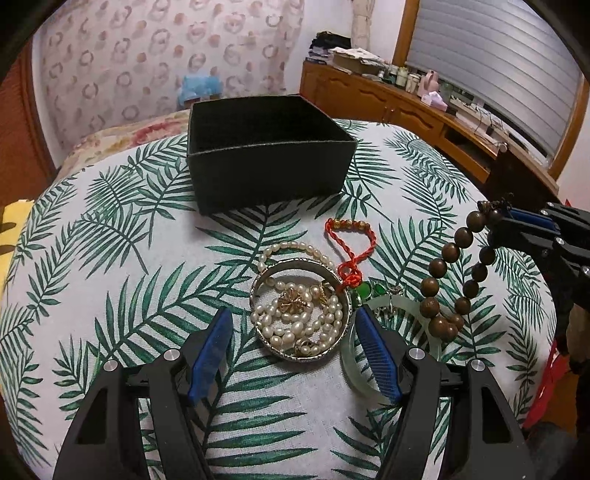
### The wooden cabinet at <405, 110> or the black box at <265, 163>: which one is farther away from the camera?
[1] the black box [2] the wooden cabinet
2

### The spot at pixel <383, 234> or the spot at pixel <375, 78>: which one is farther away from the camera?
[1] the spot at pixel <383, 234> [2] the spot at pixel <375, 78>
2

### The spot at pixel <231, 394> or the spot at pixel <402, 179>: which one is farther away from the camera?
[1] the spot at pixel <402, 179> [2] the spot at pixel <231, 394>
1

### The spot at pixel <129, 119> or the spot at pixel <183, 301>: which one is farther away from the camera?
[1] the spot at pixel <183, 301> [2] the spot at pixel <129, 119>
2

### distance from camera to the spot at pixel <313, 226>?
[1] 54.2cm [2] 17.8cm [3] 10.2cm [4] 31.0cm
2

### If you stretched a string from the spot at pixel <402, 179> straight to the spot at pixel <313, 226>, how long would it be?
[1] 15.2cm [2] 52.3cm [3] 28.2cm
1

